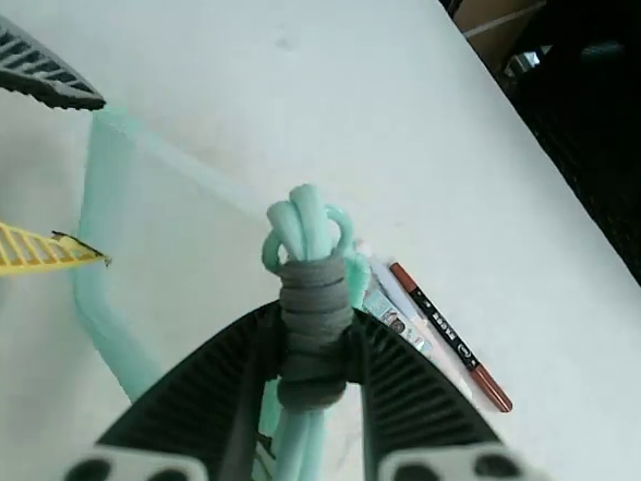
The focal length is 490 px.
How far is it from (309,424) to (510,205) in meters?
0.422

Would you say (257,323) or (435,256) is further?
(435,256)

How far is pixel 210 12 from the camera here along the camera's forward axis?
45.2 cm

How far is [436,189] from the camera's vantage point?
0.470 meters

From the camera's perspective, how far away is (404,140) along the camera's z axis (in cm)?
48.0

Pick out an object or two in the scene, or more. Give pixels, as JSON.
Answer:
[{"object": "pull cord", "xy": [306, 239]}]

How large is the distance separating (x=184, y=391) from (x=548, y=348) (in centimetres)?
42.4

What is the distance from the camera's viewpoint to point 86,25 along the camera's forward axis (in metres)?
0.401

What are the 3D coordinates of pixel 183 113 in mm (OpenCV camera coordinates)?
(-111, -103, 403)

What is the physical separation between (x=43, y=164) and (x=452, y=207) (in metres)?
0.343

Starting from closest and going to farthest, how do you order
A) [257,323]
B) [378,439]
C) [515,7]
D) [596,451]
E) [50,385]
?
[378,439] → [257,323] → [50,385] → [596,451] → [515,7]

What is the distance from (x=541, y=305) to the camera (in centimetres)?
46.1

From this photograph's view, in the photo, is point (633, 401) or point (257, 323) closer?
point (257, 323)

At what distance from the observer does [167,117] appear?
0.396 metres

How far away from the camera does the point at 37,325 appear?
0.311 m

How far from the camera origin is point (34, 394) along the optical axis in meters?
0.296

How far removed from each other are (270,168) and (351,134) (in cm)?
9.2

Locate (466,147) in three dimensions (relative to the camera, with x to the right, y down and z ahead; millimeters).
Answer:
(151, -96, 506)
